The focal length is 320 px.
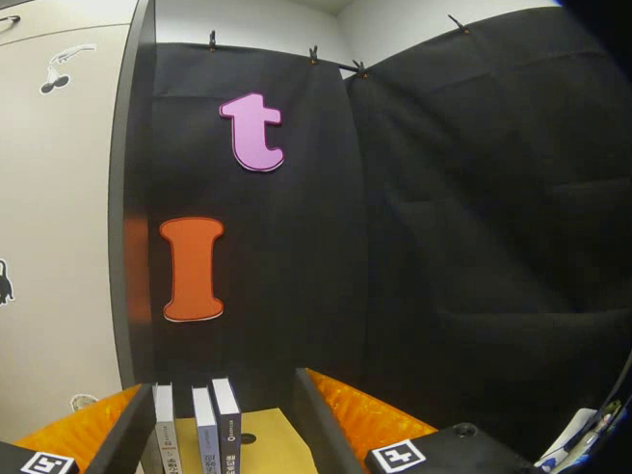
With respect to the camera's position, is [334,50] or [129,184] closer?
[129,184]

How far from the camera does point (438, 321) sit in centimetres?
78.2

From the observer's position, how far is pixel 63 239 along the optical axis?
243 mm

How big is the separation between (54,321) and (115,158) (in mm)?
225

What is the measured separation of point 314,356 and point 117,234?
0.744 meters

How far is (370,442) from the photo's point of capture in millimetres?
83

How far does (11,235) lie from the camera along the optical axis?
20.9cm

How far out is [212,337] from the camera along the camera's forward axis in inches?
28.30

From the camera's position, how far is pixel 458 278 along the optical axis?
0.748 meters

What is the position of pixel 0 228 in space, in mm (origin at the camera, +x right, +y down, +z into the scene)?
(-335, -17, 201)

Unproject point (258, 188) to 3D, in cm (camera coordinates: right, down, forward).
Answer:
(-14.7, -14.6, 79.3)

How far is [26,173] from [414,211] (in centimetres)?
85.0

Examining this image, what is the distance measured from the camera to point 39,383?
8.41 inches

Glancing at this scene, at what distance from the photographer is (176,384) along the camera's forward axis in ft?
2.112

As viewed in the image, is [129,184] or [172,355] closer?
[129,184]

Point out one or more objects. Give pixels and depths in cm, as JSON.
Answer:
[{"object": "black cloth booth wall", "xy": [464, 233], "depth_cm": 73.2}]

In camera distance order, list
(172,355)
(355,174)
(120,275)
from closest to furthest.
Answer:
(120,275), (172,355), (355,174)

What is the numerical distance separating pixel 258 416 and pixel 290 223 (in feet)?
2.118
